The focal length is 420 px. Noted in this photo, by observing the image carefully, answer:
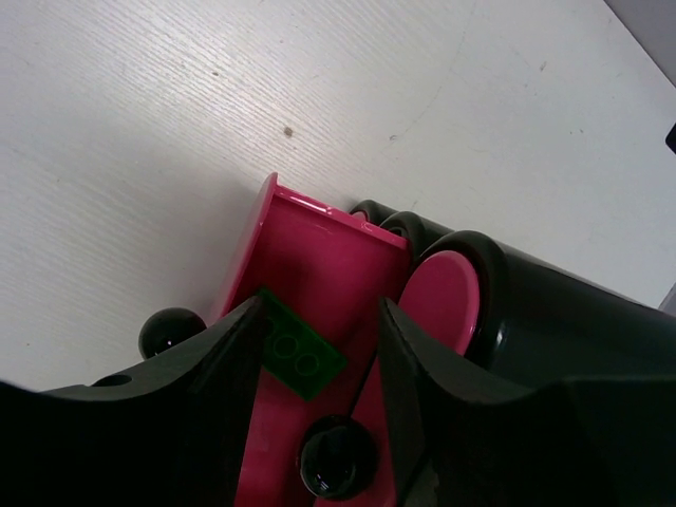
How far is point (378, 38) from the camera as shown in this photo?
273 millimetres

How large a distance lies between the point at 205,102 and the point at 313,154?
75 millimetres

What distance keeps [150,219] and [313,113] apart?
0.13 m

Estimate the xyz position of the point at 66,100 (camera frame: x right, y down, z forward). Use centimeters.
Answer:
(-15.7, -9.2, 23.6)

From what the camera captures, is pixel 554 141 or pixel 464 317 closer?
pixel 464 317

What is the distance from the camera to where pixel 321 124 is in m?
0.28

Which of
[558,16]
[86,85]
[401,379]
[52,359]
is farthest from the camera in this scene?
[558,16]

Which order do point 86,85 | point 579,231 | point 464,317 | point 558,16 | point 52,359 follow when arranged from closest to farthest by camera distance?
point 464,317
point 86,85
point 52,359
point 558,16
point 579,231

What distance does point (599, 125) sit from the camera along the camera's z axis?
334 millimetres

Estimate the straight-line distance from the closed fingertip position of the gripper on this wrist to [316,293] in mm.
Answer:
62

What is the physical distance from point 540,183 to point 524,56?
9.7 cm

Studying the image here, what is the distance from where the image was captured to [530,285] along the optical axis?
0.453ft

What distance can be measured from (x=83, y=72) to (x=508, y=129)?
0.941 feet

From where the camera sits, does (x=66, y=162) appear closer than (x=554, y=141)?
Yes

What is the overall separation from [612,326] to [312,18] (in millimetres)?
239

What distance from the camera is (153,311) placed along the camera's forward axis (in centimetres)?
27.7

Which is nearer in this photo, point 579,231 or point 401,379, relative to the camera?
point 401,379

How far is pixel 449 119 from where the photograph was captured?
29.9cm

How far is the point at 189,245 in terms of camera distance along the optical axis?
10.75 inches

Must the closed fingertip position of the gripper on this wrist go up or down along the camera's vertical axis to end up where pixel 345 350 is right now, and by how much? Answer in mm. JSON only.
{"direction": "down", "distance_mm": 33}

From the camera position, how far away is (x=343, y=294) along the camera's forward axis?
0.21m

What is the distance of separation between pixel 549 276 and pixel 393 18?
0.21 metres

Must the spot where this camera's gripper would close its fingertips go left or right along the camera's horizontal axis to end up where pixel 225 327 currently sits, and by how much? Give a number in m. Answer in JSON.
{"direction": "left", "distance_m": 0.024}

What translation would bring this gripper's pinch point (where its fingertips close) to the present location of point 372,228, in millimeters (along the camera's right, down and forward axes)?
(22, -31, 45)

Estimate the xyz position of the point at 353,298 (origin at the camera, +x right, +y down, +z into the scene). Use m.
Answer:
(0.008, 0.020, 0.214)

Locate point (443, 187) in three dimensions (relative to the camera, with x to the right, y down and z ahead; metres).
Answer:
(0.079, -0.054, 0.311)

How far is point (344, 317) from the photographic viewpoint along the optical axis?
0.714 ft
